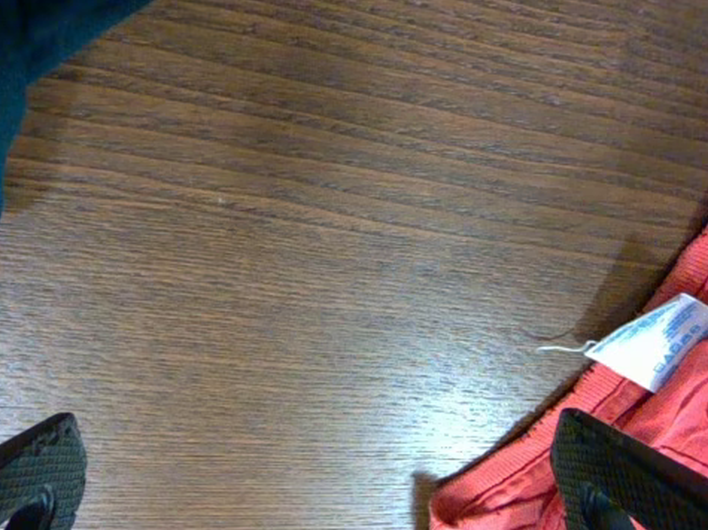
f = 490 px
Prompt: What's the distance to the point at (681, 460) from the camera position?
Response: 18.2 centimetres.

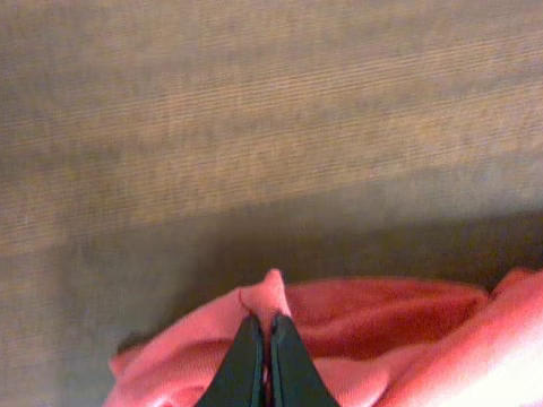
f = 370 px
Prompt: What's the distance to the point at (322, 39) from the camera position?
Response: 18.7 centimetres.

